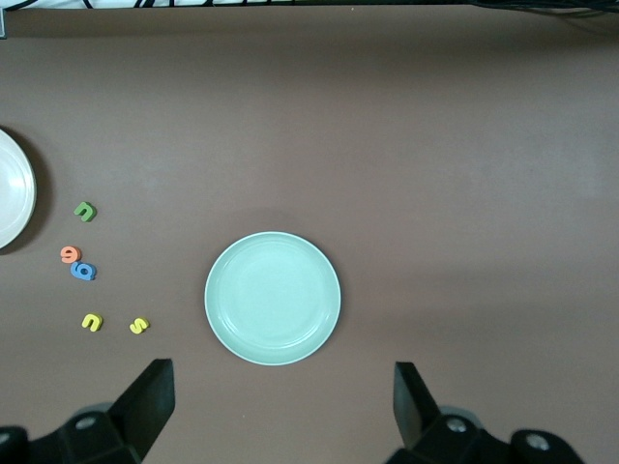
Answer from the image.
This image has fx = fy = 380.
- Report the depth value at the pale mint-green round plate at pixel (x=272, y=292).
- approximately 566 millimetres
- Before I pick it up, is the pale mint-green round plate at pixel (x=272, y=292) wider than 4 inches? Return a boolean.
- true
